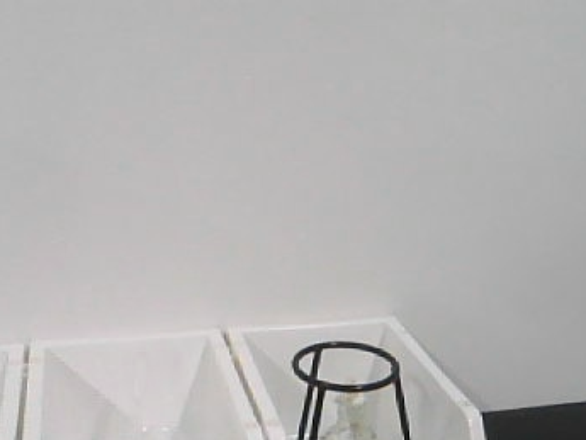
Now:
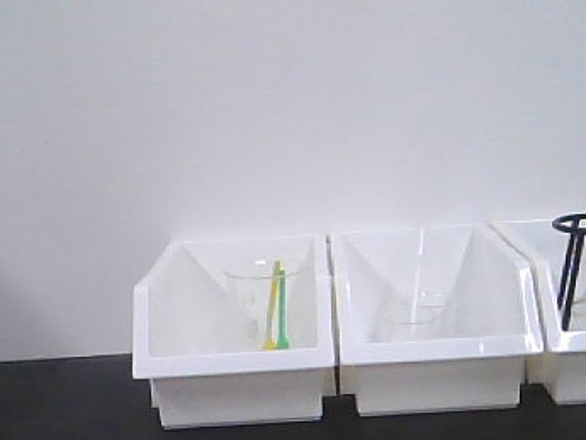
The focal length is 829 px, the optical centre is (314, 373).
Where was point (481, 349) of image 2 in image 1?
out of view
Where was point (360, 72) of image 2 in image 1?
[58, 160]
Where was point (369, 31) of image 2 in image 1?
[66, 112]
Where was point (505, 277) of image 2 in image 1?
out of view
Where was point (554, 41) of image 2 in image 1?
[292, 135]
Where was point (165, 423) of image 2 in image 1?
out of view
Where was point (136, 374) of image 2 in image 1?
out of view
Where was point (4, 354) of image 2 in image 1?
out of view
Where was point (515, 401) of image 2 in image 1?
out of view
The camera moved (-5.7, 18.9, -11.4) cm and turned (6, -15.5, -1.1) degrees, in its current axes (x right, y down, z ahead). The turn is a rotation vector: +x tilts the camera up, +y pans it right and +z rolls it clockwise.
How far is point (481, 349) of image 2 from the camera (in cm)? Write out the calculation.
In image 1: out of view, so can't triangulate
Estimated depth ~ 63.4 cm
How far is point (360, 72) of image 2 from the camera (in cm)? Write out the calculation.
In image 1: (58, 160)
Lens distortion: small
With the camera's turn undone = (58, 160) rotated by (-6, 15.5, 1.1) degrees = (296, 256)
Shift in y = 256 - 72 = 184 px
Pixels from centre = 256 - 373 = -117 px
Depth = (focal length * move down - pixels from centre * move ahead) / shift = (829 * 18.9 - (-117) * (-11.4)) / 184 = (15668.1 - 1333.8) / 184 = 14334.3 / 184 = 77.9 cm
